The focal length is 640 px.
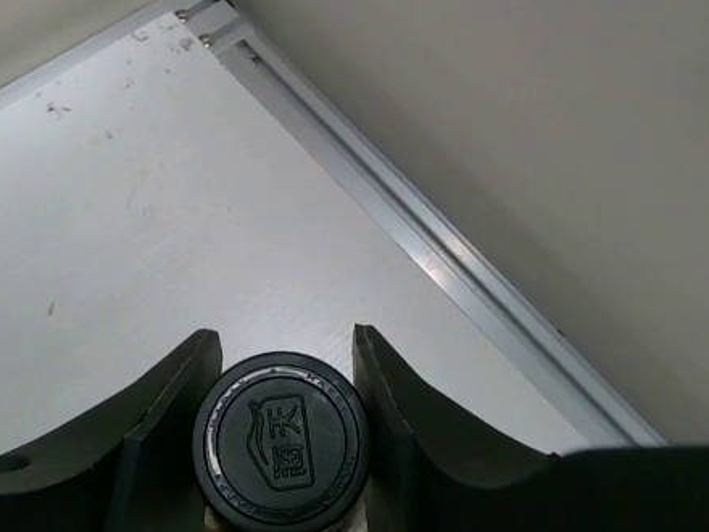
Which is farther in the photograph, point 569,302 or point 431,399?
point 569,302

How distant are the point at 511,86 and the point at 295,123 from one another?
16.0cm

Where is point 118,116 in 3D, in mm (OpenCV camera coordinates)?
(-157, -99, 409)

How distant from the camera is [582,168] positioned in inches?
13.13

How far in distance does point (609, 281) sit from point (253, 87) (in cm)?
26.4

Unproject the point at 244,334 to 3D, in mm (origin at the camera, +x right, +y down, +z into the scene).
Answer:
(-64, 40, 365)

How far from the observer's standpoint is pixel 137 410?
0.092 meters

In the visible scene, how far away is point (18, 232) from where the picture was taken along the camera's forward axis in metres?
0.369

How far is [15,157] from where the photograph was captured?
388 mm

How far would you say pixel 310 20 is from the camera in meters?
0.436

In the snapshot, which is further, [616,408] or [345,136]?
[345,136]

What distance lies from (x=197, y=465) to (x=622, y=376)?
1.185ft

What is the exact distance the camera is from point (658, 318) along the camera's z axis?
362mm

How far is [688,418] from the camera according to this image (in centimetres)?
39.3

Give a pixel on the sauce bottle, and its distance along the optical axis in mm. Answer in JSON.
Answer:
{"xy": [281, 440], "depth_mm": 102}

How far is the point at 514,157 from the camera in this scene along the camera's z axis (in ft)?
1.205

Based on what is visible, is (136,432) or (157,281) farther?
(157,281)

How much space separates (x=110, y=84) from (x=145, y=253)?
13.0 centimetres
